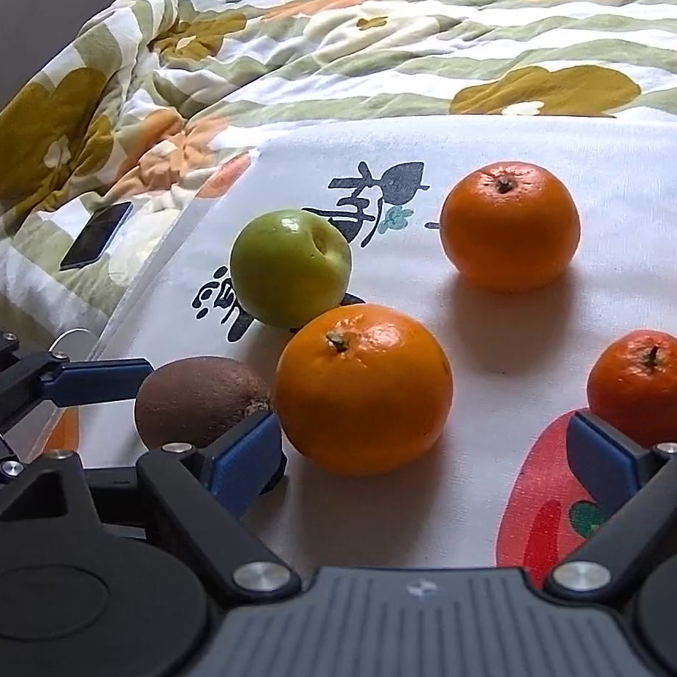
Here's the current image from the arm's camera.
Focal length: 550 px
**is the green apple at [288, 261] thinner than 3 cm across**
No

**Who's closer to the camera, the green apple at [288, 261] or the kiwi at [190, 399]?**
Of the green apple at [288, 261] and the kiwi at [190, 399], nearest the camera position is the kiwi.

